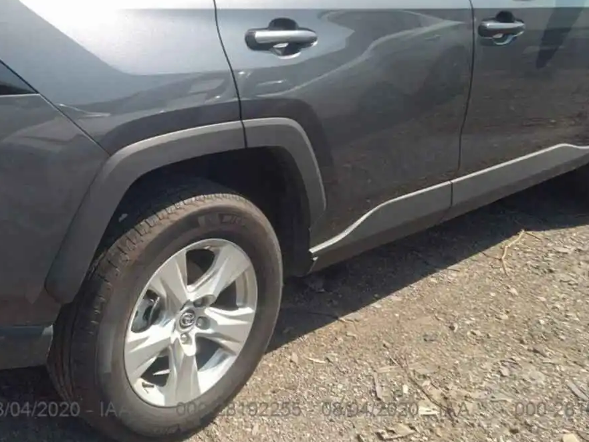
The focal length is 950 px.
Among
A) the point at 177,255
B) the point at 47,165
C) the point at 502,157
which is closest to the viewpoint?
the point at 47,165

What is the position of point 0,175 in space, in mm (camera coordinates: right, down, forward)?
(-704, -107, 2203)

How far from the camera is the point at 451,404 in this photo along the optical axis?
133 inches

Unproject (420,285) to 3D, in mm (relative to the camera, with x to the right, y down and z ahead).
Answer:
(521, 266, 4121)

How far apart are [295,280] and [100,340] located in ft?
5.19

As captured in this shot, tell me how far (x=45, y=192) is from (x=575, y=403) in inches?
82.3

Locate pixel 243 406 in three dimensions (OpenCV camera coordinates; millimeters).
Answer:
(-174, 618, 3217)

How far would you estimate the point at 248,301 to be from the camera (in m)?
3.03

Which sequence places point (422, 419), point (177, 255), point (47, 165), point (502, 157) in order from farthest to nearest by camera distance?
point (502, 157), point (422, 419), point (177, 255), point (47, 165)

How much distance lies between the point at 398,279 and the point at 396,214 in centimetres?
73

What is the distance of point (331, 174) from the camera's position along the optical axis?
308 centimetres

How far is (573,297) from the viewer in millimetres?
4184

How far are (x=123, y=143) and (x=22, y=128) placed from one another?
0.30 meters

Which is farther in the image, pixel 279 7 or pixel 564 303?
pixel 564 303

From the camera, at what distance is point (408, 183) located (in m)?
3.46

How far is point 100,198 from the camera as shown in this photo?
7.88 ft

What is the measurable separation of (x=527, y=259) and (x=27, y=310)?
2676 mm

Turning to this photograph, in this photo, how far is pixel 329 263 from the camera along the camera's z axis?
3.32 m

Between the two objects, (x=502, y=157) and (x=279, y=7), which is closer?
(x=279, y=7)

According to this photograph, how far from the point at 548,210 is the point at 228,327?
2.55 metres

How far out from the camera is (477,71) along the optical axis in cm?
351

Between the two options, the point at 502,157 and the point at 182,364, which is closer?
the point at 182,364

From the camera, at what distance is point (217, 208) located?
2.74 metres
